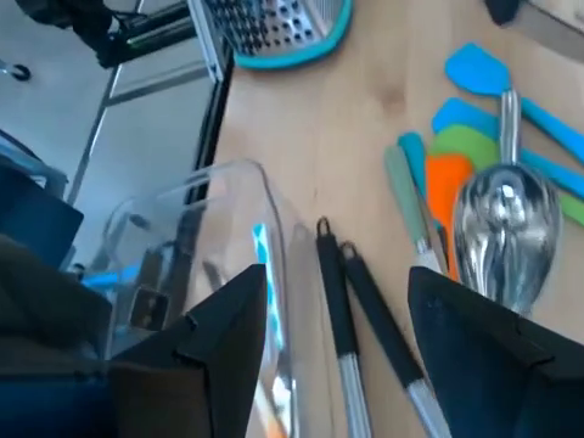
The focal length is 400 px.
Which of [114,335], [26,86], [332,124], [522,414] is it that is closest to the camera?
[522,414]

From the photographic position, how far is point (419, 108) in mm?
377

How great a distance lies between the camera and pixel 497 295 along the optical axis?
10.05 inches

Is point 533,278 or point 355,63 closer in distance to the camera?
point 533,278

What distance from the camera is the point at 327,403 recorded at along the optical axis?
311mm

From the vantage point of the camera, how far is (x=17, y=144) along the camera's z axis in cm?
131.8

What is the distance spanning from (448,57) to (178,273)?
13.94 inches

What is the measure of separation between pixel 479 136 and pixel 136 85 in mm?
2336

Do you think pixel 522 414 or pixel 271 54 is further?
pixel 271 54

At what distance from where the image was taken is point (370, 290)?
31.8cm

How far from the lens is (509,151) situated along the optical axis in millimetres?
300

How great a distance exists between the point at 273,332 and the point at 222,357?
0.302 m

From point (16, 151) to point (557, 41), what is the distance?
1482 mm

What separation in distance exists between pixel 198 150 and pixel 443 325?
45.7 centimetres

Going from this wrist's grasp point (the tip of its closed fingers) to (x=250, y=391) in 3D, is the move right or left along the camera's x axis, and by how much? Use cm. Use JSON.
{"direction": "left", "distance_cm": 2.3}

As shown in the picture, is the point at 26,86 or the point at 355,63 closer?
the point at 355,63

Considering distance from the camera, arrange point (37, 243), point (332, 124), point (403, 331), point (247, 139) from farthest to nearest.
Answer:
point (37, 243) → point (247, 139) → point (332, 124) → point (403, 331)

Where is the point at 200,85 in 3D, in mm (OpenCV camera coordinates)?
(-462, -672, 2000)

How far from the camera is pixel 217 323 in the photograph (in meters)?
0.072

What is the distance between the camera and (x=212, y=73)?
54.3 centimetres

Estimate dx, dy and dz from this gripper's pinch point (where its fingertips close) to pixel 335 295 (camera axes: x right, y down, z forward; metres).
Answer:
(0.022, 0.046, 0.221)

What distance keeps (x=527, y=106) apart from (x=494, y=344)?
32.5 centimetres

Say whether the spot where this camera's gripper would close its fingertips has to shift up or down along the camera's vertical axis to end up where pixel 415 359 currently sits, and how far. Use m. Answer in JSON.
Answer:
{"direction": "down", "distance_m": 0.085}

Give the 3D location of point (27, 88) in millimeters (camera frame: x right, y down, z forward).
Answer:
(-1992, -985, 3010)

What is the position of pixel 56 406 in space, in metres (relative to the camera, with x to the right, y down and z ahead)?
(-0.020, 0.016, 0.035)

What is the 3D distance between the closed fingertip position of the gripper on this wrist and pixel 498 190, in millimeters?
218

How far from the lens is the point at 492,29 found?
372 mm
